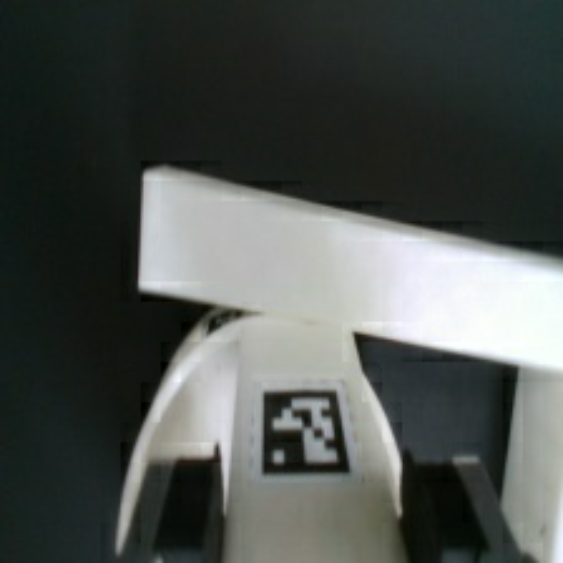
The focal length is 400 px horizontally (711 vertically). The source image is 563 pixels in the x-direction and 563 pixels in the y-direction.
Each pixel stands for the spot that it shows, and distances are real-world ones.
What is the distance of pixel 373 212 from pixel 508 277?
0.048 metres

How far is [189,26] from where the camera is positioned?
0.471ft

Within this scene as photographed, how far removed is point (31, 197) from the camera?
0.145 metres

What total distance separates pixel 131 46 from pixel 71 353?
69 millimetres

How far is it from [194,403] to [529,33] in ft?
0.498

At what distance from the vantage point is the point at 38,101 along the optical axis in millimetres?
142

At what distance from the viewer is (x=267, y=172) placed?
5.95 inches

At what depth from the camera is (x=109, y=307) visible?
0.151m

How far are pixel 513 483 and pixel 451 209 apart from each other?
7.2 cm

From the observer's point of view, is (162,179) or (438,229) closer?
(162,179)

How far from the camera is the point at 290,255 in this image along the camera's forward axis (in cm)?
12.4

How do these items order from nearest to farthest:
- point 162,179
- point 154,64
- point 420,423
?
point 162,179 < point 154,64 < point 420,423

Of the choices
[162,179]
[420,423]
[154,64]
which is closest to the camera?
[162,179]

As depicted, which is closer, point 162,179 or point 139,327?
point 162,179

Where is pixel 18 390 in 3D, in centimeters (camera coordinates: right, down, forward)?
(-10.1, 2.4, 15.1)

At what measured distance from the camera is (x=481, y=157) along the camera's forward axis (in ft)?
0.518

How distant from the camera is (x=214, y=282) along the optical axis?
12.3 cm

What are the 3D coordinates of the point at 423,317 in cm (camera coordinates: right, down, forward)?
(4.5, 0.8, 13.0)

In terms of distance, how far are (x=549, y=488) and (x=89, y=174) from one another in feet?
0.601

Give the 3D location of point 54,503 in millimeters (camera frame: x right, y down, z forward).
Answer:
(-91, 50, 157)

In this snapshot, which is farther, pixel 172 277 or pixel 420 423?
pixel 420 423

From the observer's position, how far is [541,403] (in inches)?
6.14

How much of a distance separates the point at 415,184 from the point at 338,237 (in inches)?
1.92
